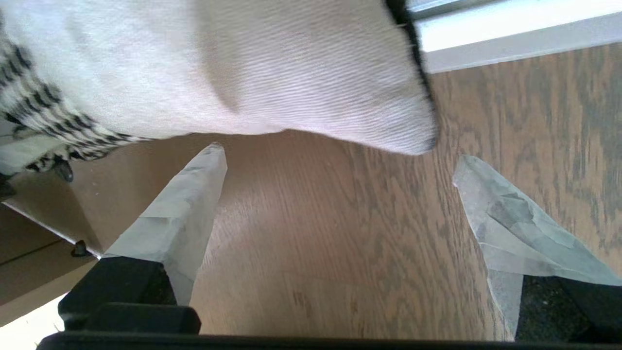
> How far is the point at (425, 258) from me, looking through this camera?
about 30.2 centimeters
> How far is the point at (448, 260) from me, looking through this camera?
about 29.1 centimeters
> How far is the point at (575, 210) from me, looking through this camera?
about 22.6 centimeters
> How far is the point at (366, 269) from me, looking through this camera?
about 34.4 centimeters
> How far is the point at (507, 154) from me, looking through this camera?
about 23.8 centimeters
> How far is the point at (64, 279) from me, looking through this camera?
about 64.1 centimeters
